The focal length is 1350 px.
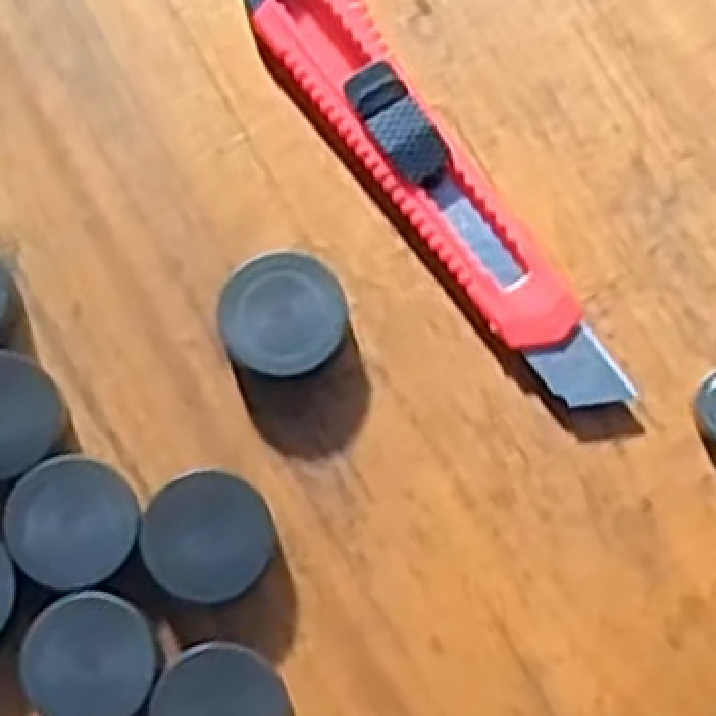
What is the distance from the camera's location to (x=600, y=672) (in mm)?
341

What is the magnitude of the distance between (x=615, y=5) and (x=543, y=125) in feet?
0.139

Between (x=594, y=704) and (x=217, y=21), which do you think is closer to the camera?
(x=594, y=704)

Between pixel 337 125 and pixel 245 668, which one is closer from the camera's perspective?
pixel 245 668

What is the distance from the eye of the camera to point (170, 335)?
358 mm

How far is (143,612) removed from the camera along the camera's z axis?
33.3 centimetres

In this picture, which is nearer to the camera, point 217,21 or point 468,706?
point 468,706

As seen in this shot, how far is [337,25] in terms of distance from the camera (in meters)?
0.369

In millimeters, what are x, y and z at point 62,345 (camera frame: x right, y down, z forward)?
(-79, -3, 356)

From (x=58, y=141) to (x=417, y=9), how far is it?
0.107 m

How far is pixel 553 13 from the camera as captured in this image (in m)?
0.379

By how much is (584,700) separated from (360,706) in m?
0.056

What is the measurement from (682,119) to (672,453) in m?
0.092

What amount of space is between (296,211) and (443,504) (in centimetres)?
8.8

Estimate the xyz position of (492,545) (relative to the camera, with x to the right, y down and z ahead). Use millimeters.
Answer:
(34, 48, 347)

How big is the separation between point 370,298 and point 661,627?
112 millimetres

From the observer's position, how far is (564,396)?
1.148 feet

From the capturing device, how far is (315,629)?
0.342 metres

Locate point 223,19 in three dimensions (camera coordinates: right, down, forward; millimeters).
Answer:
(-38, -95, 377)

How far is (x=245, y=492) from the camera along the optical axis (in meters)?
0.340

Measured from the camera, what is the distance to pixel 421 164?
1.178 feet
